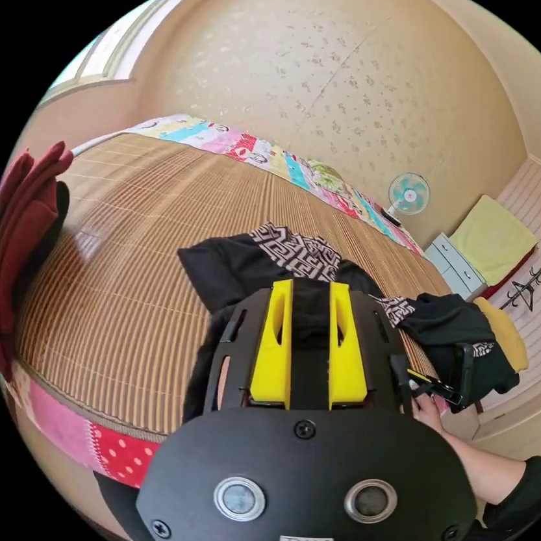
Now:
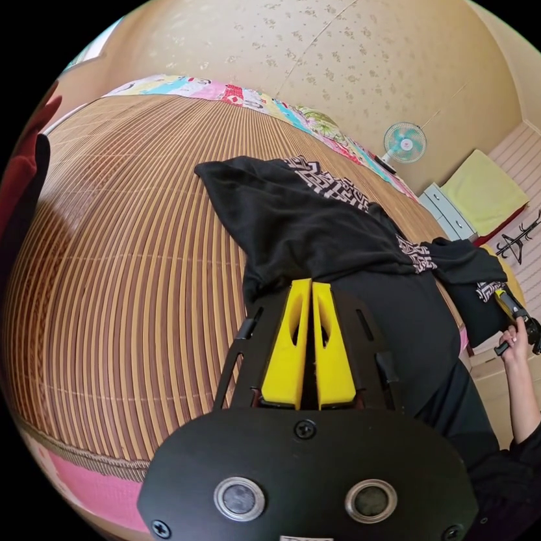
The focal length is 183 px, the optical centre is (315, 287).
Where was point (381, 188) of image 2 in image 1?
[373, 242]
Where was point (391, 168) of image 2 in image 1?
[397, 220]
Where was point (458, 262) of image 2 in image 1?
[436, 322]
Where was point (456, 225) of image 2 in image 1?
[464, 276]
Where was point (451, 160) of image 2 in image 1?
[458, 209]
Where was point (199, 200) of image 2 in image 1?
[162, 264]
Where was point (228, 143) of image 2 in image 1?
[209, 206]
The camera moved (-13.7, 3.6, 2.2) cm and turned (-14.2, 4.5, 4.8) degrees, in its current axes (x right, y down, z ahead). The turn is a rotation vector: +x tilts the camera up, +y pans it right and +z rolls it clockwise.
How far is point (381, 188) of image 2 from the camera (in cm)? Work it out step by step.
Match in image 1: (373, 242)
Lens distortion: too large to triangulate
Estimated depth ≈ 83.8 cm
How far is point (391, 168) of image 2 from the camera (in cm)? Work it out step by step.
Match in image 1: (397, 220)
Lens distortion: too large to triangulate
Estimated depth ≈ 150.6 cm
